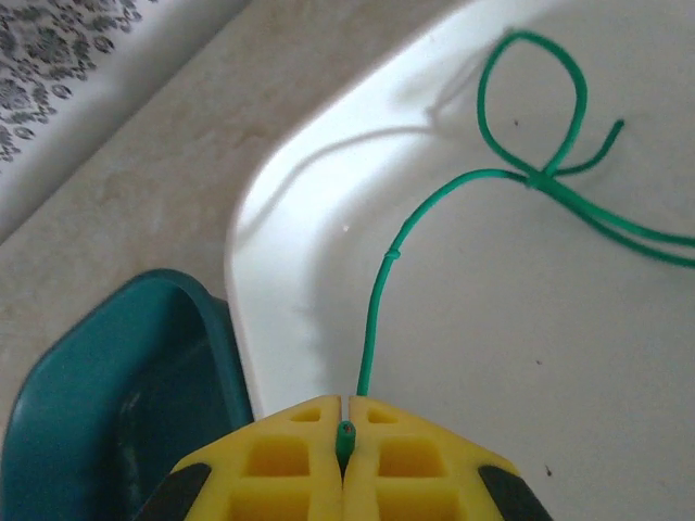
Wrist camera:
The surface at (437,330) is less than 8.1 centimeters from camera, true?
No
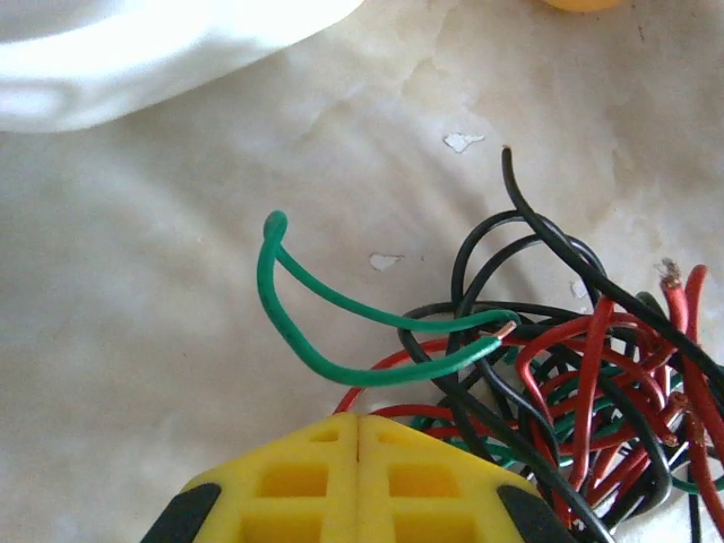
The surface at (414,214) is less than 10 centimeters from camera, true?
No
